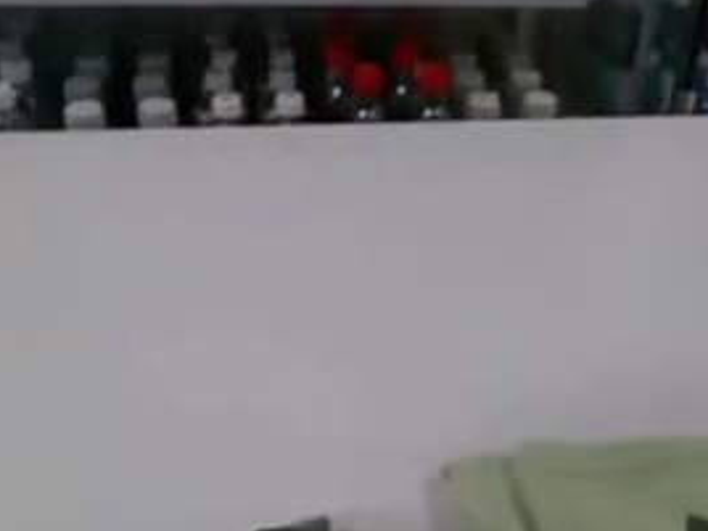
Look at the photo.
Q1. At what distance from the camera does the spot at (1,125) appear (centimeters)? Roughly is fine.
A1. 94

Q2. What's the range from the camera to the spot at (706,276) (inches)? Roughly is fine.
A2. 13

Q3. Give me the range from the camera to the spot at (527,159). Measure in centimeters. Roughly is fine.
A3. 41

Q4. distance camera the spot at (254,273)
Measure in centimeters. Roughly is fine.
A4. 33

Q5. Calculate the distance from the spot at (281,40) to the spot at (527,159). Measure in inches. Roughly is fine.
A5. 29

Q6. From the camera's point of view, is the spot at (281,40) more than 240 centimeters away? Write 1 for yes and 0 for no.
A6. 0

